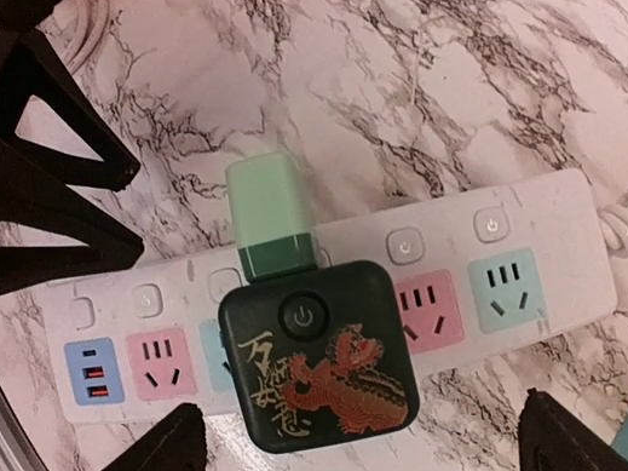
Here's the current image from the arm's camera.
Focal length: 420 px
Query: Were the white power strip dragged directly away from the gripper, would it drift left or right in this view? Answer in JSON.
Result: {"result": "right"}
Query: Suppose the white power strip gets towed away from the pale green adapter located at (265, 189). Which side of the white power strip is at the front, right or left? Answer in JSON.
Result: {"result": "right"}
